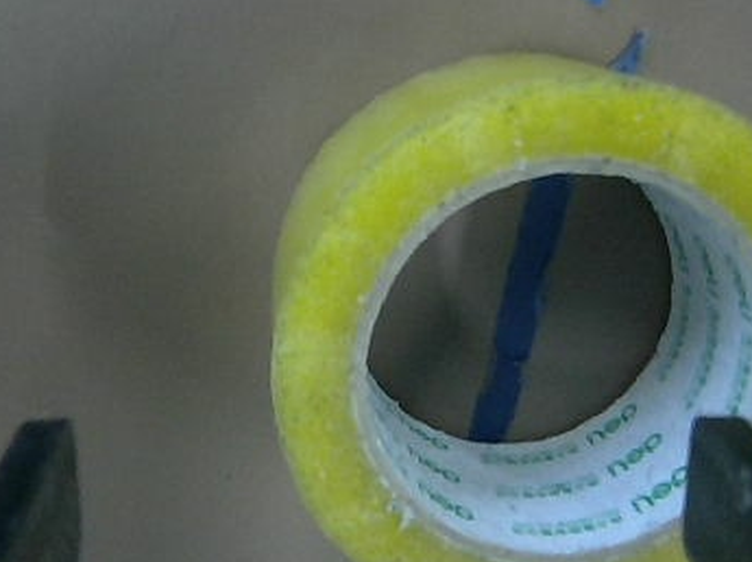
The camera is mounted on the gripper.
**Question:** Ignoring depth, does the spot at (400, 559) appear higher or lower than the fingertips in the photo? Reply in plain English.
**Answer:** The spot at (400, 559) is lower in the photo.

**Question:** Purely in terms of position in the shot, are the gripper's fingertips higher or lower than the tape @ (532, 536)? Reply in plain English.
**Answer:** The gripper's fingertips are higher in the shot.

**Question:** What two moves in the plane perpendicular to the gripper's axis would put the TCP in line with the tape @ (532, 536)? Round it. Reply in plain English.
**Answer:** Move 0.03 m to the right and 0.04 m down.

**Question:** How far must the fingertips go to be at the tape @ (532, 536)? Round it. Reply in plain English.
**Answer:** 0.06 m, roughly.

